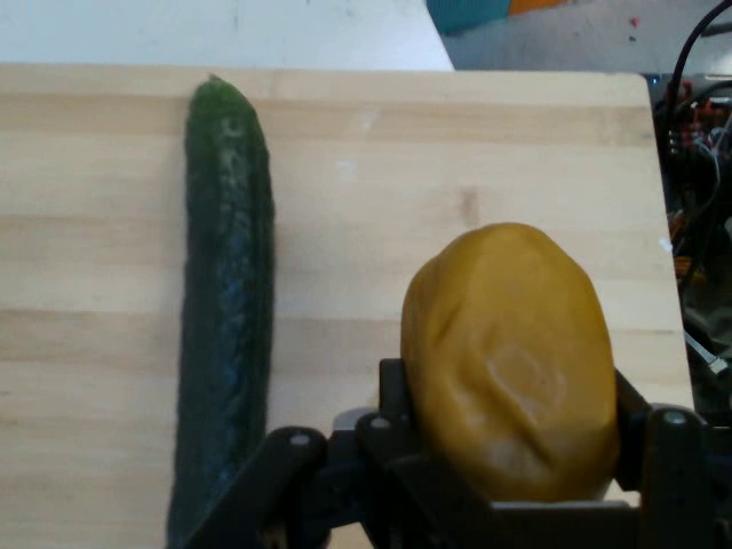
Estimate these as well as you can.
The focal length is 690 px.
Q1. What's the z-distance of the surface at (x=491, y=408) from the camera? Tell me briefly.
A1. The depth is 14.5 centimeters.

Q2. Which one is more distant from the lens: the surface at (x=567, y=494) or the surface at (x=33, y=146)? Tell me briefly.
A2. I think the surface at (x=33, y=146).

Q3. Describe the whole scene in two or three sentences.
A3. A black gripper is holding a wrinkled, yellow-brown, rounded item above a light wooden board. A long dark green cucumber lies on the board to the left. Cables and other clutter can be seen past the board's right edge.

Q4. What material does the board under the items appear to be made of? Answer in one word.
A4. Wood

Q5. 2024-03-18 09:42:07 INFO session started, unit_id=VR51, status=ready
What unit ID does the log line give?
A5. The unit ID in the log line is VR51.

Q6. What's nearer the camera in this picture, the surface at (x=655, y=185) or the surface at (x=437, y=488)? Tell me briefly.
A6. I'd say the surface at (x=437, y=488).

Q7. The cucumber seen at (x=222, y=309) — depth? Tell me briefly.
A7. Around 27.9 centimeters.

